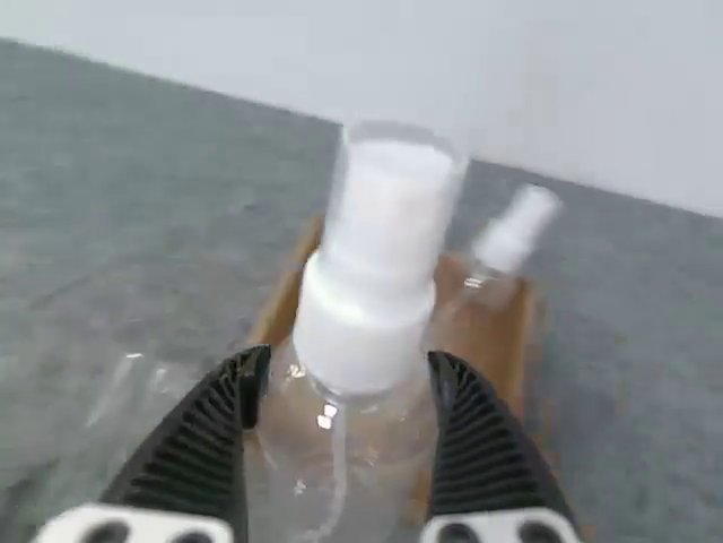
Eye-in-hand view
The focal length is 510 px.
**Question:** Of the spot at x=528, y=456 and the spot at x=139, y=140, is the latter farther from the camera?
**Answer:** Yes.

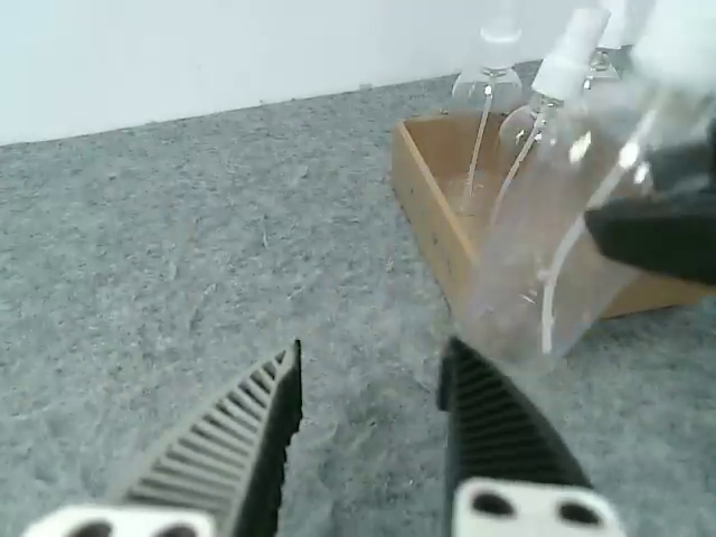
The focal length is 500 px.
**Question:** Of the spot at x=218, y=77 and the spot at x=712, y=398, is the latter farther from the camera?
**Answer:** No.

